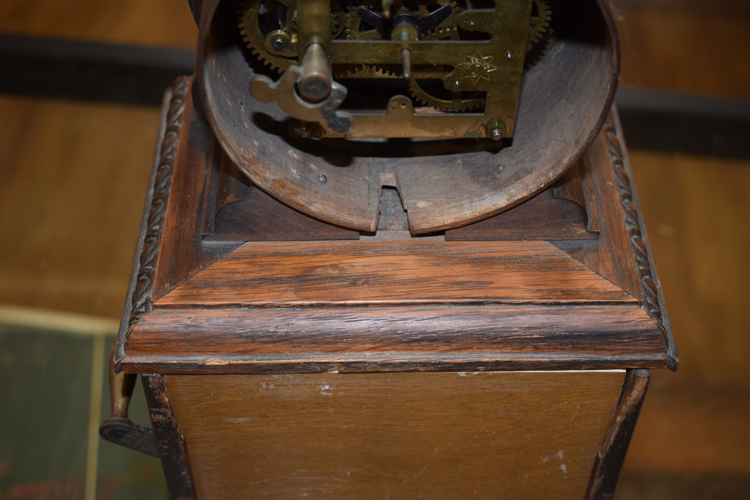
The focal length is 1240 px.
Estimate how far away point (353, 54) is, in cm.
46.0
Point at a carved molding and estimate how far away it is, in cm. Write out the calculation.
Location: (157, 205)
Edge pixels: (126, 337), (182, 76)
Size in the image = sqrt((182 - 126)**2 + (337 - 76)**2) = 267 px
True size ~ 11.2 cm
Depth = focal length * true size / size in the image = 1240 * 11.2 / 267 = 52.0 cm
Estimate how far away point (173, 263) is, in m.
0.493
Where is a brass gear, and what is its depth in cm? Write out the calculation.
Location: (442, 103)
Edge pixels: (409, 88), (483, 105)
Size in the image = sqrt((483 - 409)**2 + (105 - 88)**2) = 76 px
True size ~ 3.0 cm
Depth = focal length * true size / size in the image = 1240 * 3.0 / 76 = 48.9 cm
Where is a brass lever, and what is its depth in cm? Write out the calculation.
Location: (120, 417)
Edge pixels: (112, 348), (136, 450)
Size in the image = sqrt((136 - 112)**2 + (450 - 348)**2) = 105 px
True size ~ 4.4 cm
Depth = focal length * true size / size in the image = 1240 * 4.4 / 105 = 52.0 cm
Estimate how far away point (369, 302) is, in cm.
48.0
